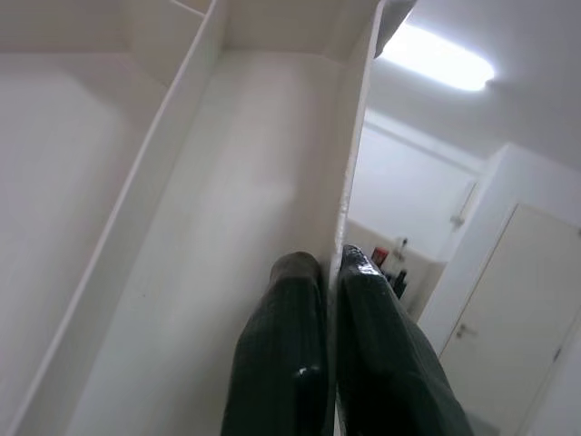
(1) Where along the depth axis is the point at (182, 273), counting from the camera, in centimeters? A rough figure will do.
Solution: 13 cm
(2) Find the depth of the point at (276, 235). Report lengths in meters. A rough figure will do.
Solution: 0.14 m
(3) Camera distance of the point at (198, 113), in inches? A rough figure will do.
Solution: 6 in
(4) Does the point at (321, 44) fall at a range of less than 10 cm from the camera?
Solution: No
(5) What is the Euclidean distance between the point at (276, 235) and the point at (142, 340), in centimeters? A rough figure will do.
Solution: 6 cm
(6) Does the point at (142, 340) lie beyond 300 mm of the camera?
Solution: No
